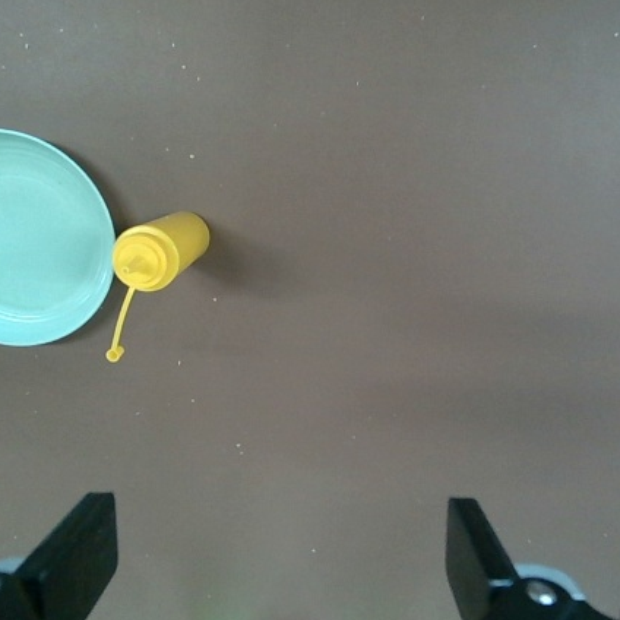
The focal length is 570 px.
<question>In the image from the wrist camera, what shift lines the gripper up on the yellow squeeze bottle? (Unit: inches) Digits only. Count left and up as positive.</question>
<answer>[+3.9, +2.8]</answer>
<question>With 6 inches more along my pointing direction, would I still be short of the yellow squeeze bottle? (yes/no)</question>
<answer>Yes</answer>
